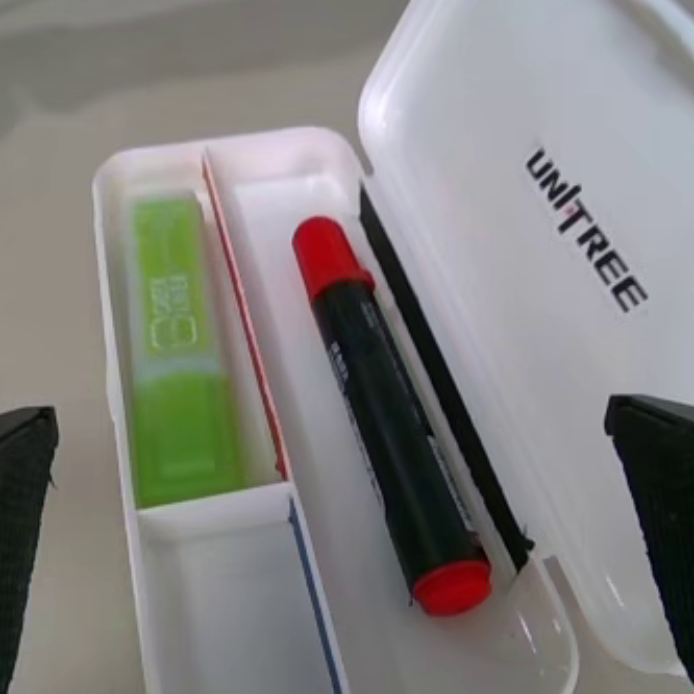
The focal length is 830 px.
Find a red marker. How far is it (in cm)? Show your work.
Position in the image: (386, 413)
Edges: (356, 428), (419, 402)
Apparent size = sqrt((419 - 356)^2 + (428 - 402)^2) = 68 px
Real size: about 1.7 cm
Distance from the camera = focal length * real size / apparent size = 830 * 1.7 / 68 = 20.8 cm
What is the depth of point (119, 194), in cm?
27.2
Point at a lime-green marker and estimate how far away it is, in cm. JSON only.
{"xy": [171, 344], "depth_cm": 22.4}
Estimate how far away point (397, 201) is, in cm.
25.7
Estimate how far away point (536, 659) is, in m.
0.182
